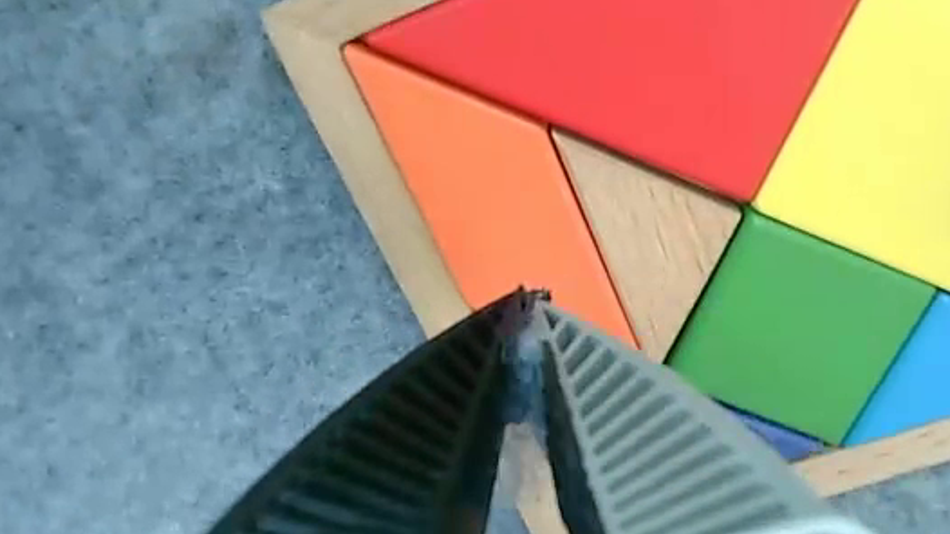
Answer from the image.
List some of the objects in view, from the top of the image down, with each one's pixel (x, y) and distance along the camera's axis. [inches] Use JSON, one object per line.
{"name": "orange parallelogram block", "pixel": [488, 183], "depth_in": 5.4}
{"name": "yellow triangle block", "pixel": [660, 239], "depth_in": 5.5}
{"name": "green square block", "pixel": [791, 329], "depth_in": 5.6}
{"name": "blue triangle block", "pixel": [791, 444], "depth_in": 5.9}

